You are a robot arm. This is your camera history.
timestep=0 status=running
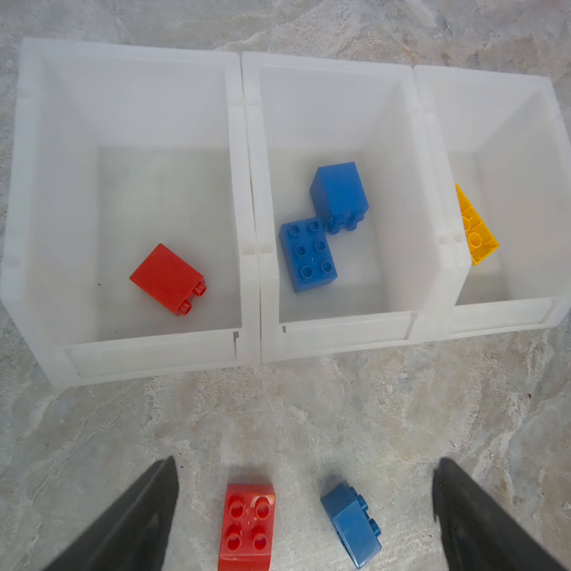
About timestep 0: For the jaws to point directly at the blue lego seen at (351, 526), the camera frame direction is down.
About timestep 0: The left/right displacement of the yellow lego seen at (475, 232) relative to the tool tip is 15.4 centimeters right.
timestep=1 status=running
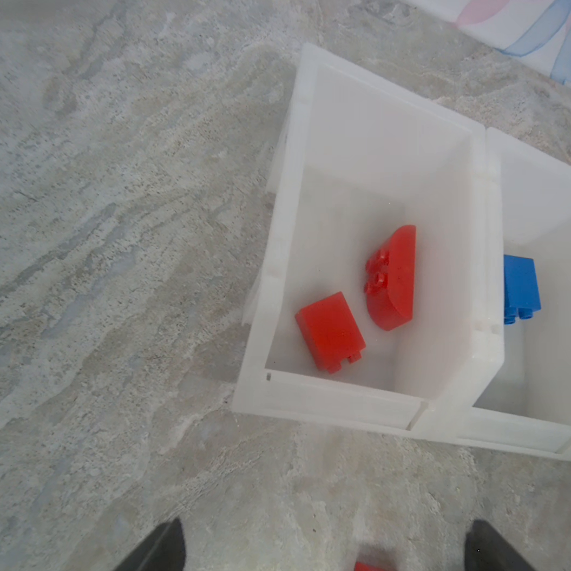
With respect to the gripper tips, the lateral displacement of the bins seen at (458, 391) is 7.6 centimeters right.
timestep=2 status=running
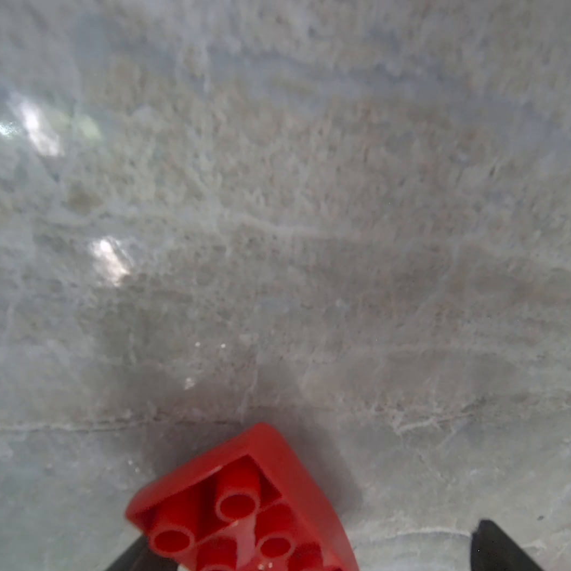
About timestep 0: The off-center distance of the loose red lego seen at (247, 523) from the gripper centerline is 3.3 centimeters left.
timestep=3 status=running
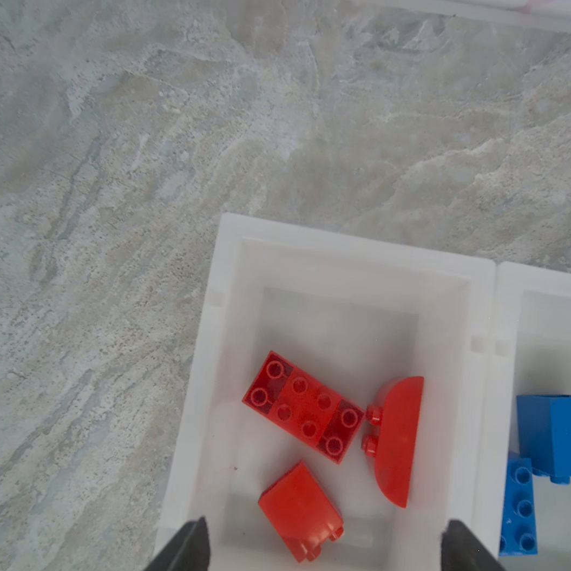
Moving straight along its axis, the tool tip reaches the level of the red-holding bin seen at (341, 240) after 9.3 centimeters.
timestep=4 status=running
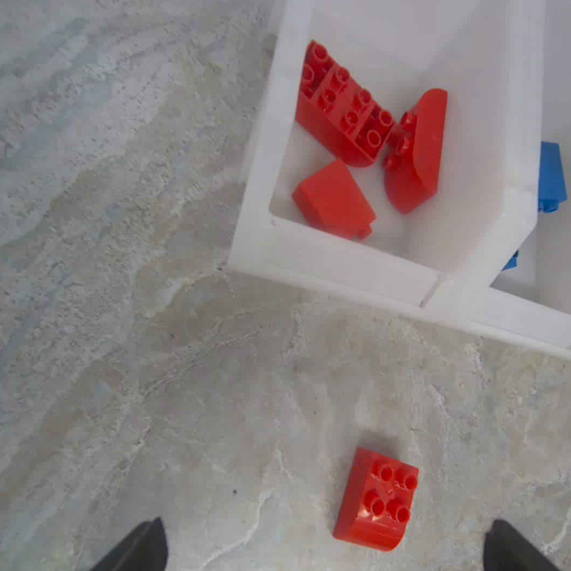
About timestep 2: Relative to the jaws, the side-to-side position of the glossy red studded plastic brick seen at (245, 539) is 1.8 centimeters left.
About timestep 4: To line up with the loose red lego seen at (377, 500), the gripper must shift right.
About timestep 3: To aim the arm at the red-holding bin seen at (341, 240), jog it 0.9 centimeters right and 5.1 centimeters up.
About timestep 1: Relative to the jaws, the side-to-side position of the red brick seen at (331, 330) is 0.7 centimeters right.
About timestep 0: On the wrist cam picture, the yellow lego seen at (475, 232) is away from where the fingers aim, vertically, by 0.6 centimeters up.
